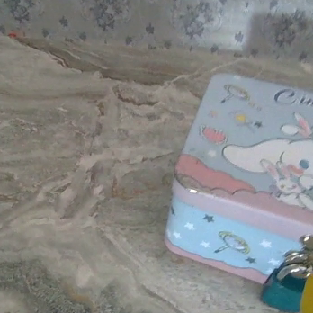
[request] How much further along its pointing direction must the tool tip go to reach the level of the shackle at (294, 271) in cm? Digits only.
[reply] 8.9
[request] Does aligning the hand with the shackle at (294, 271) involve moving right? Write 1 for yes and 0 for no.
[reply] 1
